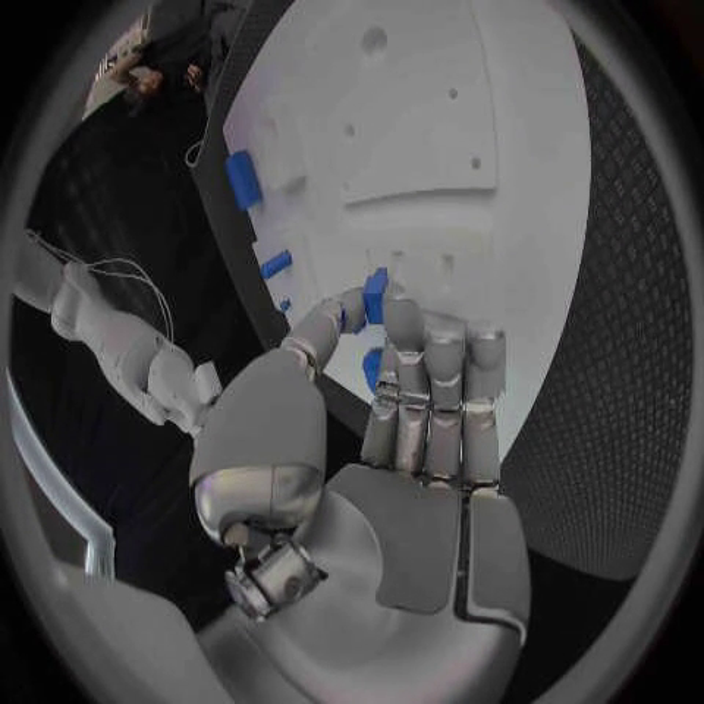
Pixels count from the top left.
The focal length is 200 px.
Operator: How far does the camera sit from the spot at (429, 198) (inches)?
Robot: 4.0
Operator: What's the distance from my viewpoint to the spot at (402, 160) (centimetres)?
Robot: 9.3
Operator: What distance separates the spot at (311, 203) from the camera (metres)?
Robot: 0.167
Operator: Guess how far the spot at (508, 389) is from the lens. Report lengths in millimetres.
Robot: 125
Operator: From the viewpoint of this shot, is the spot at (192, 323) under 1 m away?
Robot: Yes.
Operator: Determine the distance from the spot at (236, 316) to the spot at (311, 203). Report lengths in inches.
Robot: 24.9
